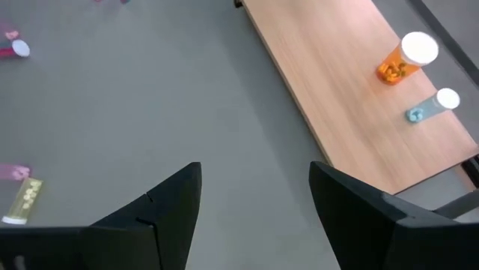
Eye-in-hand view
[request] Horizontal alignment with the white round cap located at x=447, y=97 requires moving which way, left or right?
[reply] right
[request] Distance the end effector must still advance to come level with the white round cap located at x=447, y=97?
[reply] roughly 18.9 centimetres
